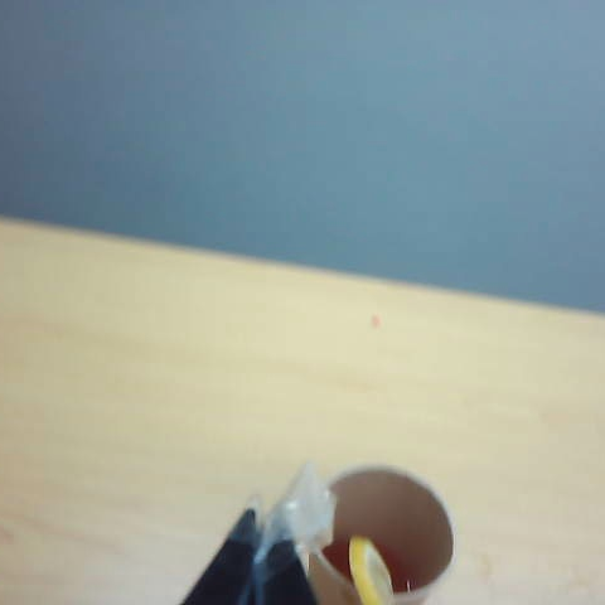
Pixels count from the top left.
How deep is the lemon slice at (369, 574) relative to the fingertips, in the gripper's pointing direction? 92 millimetres
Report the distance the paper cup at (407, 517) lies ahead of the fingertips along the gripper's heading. 157 millimetres
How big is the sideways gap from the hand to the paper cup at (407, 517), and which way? Right by 58 millimetres
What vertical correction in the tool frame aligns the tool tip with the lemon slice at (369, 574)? Down by 138 millimetres
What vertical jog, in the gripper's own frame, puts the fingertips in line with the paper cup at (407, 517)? Down by 178 millimetres
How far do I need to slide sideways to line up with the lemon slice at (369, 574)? Right by 31 millimetres
